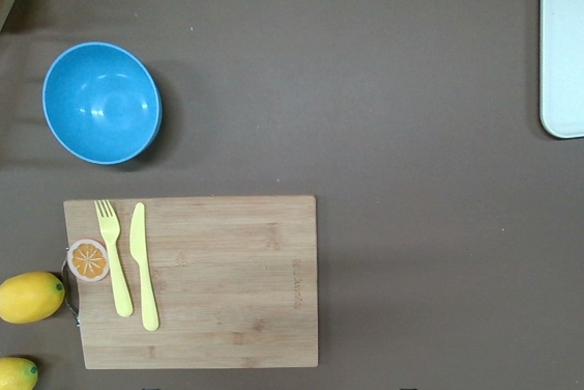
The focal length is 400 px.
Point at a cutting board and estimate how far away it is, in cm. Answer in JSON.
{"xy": [233, 259], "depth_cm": 53.2}
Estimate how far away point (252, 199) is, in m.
0.519
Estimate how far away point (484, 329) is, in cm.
56.2
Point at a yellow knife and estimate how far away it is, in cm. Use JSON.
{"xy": [139, 231], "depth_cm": 52.3}
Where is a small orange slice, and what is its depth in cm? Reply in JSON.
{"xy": [88, 254], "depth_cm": 52.7}
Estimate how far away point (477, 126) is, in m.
0.512
